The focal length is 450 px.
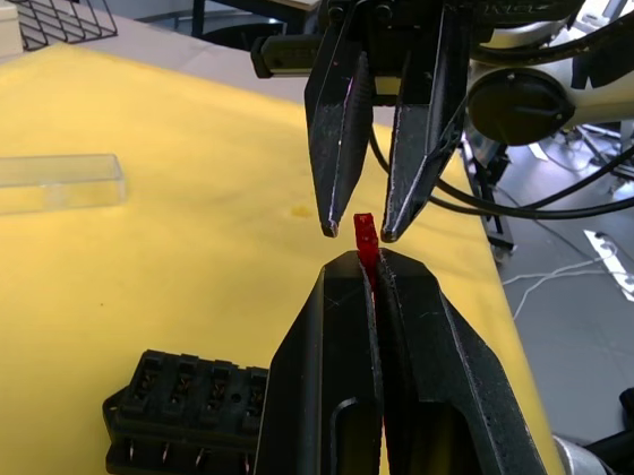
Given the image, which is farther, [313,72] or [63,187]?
[63,187]

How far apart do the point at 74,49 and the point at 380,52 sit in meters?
0.544

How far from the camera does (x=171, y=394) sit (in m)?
0.184

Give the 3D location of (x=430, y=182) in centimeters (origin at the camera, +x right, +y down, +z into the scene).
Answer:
(2.7, -1.3, 10.4)

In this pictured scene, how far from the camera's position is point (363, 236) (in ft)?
0.305

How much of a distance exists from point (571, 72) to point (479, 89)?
5.5 centimetres

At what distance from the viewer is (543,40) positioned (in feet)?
0.724

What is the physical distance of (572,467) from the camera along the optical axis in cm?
35.6

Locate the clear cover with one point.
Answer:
(42, 184)

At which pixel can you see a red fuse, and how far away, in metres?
(363, 233), 0.093 metres

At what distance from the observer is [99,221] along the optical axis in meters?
0.303

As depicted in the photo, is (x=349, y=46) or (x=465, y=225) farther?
(x=465, y=225)

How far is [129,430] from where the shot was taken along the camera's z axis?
0.172 m

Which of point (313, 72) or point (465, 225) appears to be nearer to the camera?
point (313, 72)

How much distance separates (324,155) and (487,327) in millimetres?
244

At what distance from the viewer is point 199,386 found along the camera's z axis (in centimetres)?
18.9

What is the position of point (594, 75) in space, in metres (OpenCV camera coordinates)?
(0.166, -0.097, 0.259)

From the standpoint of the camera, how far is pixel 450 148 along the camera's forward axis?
107 millimetres

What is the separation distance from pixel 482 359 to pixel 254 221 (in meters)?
0.282
